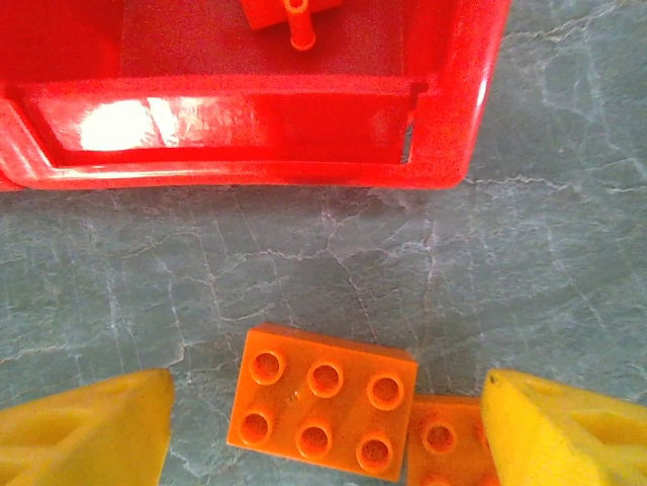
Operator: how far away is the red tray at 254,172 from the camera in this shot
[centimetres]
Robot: 10.1 centimetres
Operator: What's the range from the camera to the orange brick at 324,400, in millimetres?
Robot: 106 millimetres
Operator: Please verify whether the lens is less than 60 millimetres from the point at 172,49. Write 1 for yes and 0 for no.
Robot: 0
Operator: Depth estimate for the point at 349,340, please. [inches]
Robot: 4.9 inches
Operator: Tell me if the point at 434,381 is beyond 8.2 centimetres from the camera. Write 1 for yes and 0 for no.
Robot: 1
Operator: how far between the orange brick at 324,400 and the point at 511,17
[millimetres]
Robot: 137 millimetres
